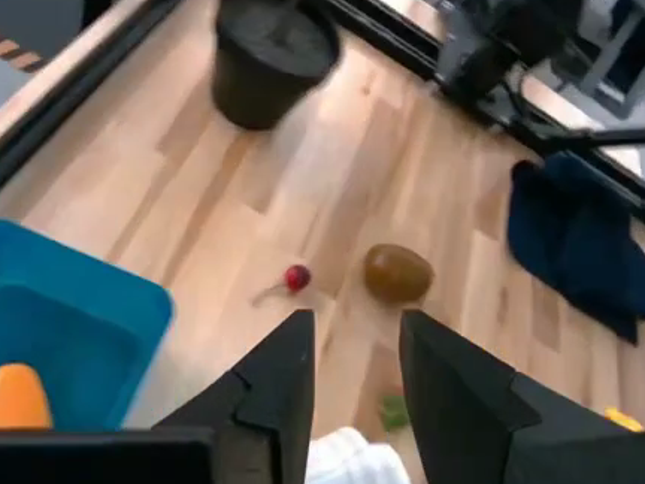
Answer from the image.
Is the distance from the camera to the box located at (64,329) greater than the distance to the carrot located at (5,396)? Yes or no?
yes
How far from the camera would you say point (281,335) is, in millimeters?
Point (281,335) sits about 90 millimeters away.
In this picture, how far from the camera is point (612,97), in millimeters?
The depth is 1948 millimeters.
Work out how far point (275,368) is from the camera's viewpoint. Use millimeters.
Its depth is about 75 millimeters.
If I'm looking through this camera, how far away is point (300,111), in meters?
Point (300,111) sits about 0.533 meters away.
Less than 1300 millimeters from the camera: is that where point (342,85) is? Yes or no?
yes
